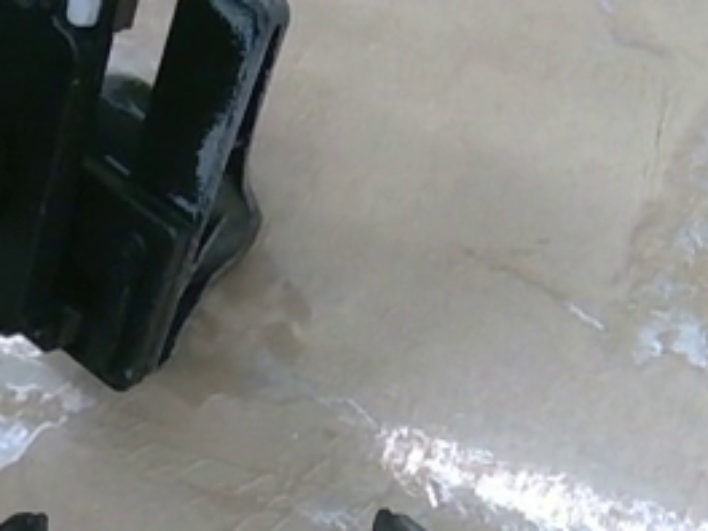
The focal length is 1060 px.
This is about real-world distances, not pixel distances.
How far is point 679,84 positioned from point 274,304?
13.4cm

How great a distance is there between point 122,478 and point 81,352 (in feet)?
0.212

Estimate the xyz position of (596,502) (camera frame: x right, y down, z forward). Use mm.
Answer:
(66, 65, 291)

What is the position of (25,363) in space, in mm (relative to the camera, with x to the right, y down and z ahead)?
(-102, 30, 317)

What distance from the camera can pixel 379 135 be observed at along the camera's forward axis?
33.3 centimetres

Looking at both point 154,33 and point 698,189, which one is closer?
point 698,189

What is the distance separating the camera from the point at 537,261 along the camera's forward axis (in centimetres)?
31.6

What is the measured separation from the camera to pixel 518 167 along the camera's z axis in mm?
326

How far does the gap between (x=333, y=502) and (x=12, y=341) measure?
11.3 cm

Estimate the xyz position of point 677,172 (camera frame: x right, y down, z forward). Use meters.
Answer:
(0.091, -0.025, 0.321)

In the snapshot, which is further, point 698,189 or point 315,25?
point 315,25

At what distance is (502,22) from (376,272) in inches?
3.45

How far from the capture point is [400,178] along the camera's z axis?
328mm

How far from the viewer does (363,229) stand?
12.73 inches

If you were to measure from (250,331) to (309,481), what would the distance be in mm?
49

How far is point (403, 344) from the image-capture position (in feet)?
1.018

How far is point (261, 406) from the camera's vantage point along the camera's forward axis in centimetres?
30.7

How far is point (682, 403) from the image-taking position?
0.298m

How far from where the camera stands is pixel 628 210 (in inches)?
12.54

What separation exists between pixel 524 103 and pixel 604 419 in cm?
9.8
